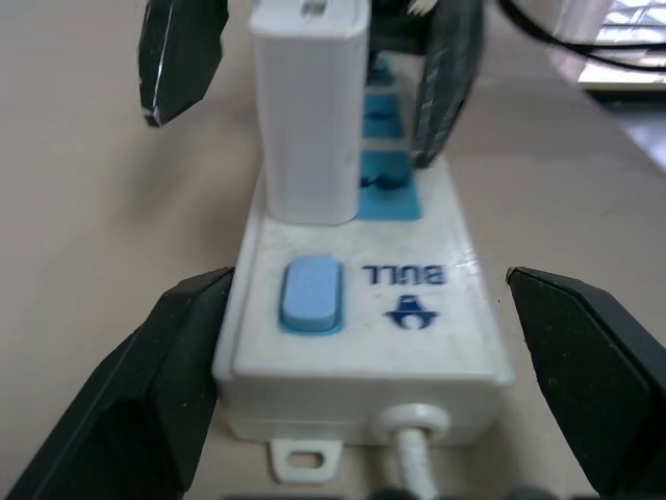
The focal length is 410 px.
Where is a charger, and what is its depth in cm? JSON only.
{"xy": [310, 116], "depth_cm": 8.5}
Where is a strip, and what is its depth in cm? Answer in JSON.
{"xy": [359, 323], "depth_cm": 8.5}
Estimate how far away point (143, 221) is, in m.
0.150
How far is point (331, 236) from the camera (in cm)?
10.1
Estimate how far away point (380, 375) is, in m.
0.077
